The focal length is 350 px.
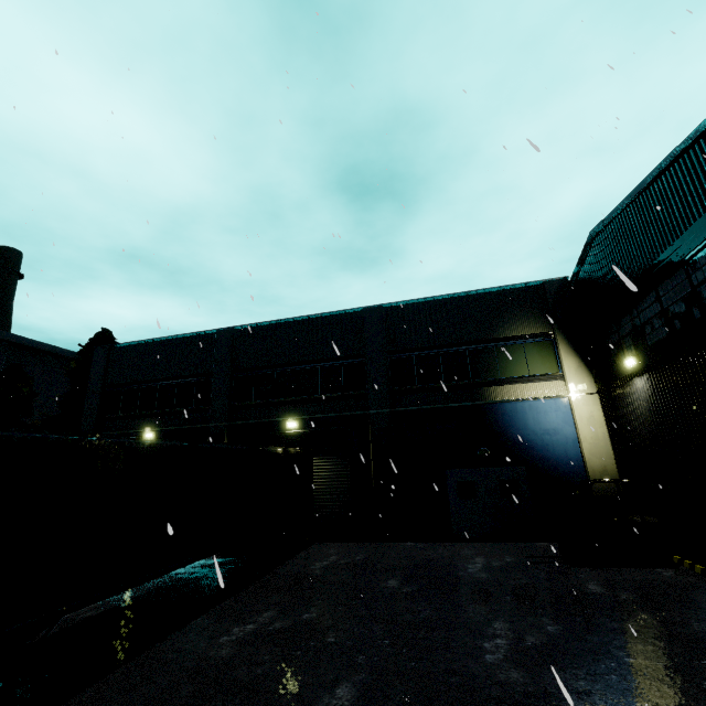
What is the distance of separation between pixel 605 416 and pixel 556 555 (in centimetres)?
587

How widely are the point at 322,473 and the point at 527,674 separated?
1138cm

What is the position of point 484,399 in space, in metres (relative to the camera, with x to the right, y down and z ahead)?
(5.47, 1.95, 14.66)

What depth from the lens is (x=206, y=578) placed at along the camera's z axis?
406 inches

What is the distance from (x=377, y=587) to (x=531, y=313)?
12103 millimetres

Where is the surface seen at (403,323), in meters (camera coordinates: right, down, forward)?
(2.34, -1.37, 16.48)

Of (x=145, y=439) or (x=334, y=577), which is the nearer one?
(x=145, y=439)

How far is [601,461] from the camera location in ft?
42.2

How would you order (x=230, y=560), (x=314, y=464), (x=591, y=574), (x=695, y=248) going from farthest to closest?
1. (x=314, y=464)
2. (x=230, y=560)
3. (x=591, y=574)
4. (x=695, y=248)

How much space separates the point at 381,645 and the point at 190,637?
12.0 ft

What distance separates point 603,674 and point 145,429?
63.3ft

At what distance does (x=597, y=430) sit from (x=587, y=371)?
2284mm

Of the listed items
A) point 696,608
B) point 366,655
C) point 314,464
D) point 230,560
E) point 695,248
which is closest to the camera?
point 366,655

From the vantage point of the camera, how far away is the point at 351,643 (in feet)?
20.2

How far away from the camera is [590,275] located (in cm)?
1348

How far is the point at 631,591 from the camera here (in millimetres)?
7824

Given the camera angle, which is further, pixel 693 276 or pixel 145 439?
pixel 693 276

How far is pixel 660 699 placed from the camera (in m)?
4.41

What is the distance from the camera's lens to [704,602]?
23.3ft

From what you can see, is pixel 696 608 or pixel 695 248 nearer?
pixel 696 608

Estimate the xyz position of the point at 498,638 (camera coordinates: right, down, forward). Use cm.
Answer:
(251, 494, 611)

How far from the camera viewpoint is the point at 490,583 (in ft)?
28.9

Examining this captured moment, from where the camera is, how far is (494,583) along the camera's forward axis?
8789 millimetres
